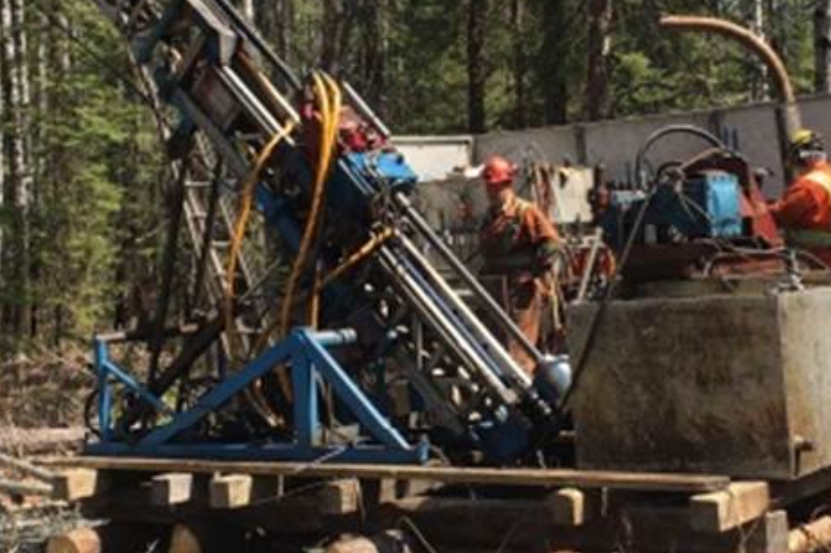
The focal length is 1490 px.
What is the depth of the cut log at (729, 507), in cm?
680.9
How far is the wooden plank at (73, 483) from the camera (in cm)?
924.2
